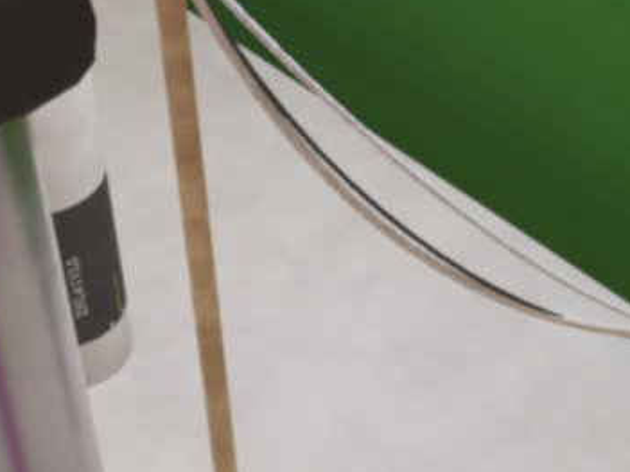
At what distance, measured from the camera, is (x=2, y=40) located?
504mm

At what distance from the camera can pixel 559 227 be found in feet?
4.159

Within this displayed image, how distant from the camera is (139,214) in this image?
121.6cm

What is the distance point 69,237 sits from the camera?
38.89 inches

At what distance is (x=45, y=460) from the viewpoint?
0.619m
